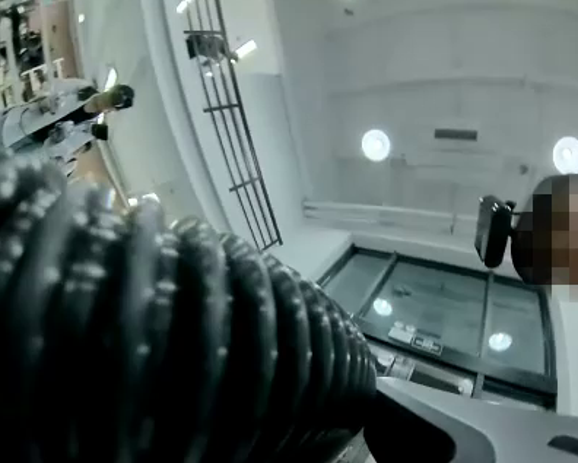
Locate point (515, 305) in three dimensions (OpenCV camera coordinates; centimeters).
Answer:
(305.9, 87.8, 197.2)

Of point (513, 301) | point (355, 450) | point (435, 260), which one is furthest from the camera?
point (435, 260)

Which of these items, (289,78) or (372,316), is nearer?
(372,316)

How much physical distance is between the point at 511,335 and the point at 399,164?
317.2cm

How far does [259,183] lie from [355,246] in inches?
85.20

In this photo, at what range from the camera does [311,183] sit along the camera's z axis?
197.25 inches

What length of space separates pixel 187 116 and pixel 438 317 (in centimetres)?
423.7

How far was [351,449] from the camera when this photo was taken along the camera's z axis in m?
1.331

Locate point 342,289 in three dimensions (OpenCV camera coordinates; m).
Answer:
(0.860, 0.941, 3.444)

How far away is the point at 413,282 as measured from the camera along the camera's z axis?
3.048 meters

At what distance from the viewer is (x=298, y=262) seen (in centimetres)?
377.4

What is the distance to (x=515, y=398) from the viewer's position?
107.5 centimetres

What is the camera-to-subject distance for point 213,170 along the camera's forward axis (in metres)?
3.161

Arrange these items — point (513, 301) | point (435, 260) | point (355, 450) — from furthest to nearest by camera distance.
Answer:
point (435, 260) → point (513, 301) → point (355, 450)

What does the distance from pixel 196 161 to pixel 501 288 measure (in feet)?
15.408

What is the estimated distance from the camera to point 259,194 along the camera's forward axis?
13.235 ft

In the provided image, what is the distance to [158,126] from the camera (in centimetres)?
296.1

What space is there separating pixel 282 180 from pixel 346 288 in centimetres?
240.8

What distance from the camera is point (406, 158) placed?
348.2 cm

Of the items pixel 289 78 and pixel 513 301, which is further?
pixel 289 78

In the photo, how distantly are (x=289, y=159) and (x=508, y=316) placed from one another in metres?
4.570

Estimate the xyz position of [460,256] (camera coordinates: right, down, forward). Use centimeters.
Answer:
(262.7, 29.1, 281.6)

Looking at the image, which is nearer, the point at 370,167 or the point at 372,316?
the point at 372,316
